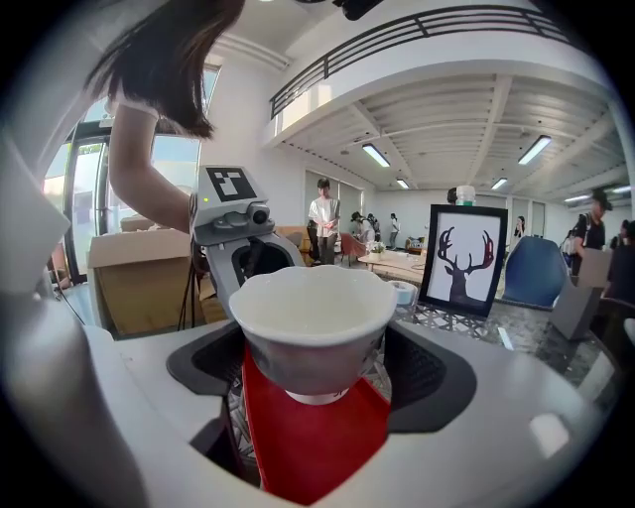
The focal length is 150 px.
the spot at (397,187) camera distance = 466.7 centimeters.
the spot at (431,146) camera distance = 229.5 centimeters.
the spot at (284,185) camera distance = 321.1 centimeters.
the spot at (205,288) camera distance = 115.0 centimeters.
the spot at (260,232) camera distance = 17.9 centimeters.
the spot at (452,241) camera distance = 22.3 centimeters.
